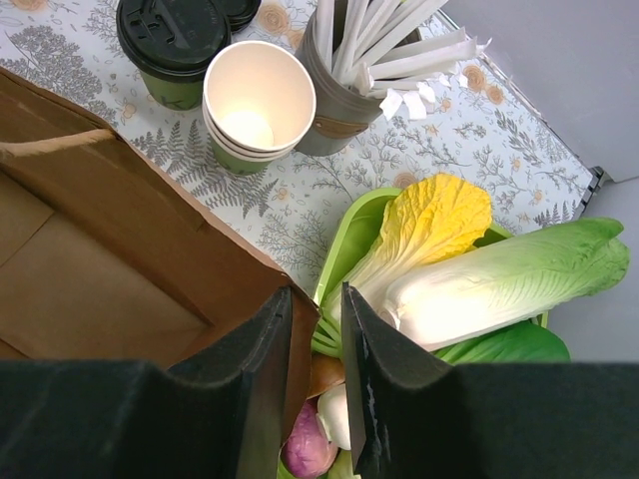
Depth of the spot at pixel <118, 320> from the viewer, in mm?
359 mm.
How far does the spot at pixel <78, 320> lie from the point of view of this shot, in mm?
349 mm.
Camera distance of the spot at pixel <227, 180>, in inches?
17.1 in.
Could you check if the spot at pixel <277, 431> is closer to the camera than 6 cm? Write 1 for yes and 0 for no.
0
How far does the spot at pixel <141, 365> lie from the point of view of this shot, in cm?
3.5 cm.
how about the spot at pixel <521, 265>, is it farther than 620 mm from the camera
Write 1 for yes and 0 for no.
0
